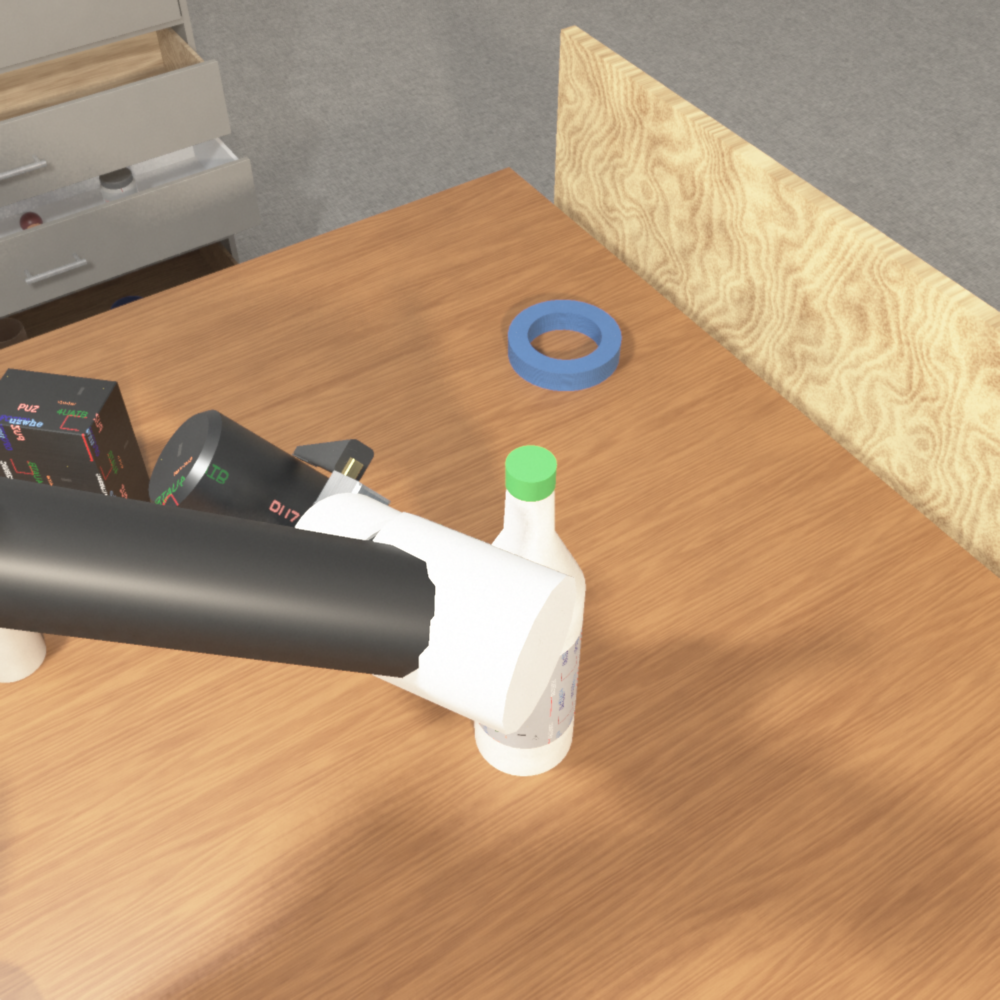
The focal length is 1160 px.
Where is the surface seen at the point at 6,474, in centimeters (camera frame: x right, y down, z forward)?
(-40.3, -2.1, 94.5)

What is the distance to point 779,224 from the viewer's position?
1.175m

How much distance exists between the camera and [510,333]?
1.184m

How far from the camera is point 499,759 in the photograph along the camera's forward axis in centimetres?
86.7

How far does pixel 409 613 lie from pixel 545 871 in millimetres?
362

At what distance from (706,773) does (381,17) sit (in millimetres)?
3256

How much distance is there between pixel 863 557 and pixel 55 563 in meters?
0.738

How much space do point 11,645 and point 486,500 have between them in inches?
16.42

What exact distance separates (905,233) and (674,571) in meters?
2.135

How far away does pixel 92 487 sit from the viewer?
36.92 inches

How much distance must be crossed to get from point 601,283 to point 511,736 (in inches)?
24.11

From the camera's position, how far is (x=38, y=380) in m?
0.933

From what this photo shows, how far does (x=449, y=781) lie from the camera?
872 mm

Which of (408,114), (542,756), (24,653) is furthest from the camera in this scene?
(408,114)

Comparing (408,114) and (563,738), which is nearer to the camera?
(563,738)

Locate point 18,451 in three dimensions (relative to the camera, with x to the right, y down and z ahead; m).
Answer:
(-0.382, -0.039, 0.920)

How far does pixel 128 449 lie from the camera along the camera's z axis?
96.9 centimetres

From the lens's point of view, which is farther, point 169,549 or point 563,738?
point 563,738

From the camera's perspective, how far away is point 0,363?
1190mm

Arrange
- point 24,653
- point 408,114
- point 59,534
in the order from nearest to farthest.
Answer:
1. point 59,534
2. point 24,653
3. point 408,114

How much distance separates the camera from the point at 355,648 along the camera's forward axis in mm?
537

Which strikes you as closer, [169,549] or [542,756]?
[169,549]

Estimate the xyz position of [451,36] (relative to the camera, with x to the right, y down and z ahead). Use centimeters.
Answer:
(-14.7, -140.7, 351.6)
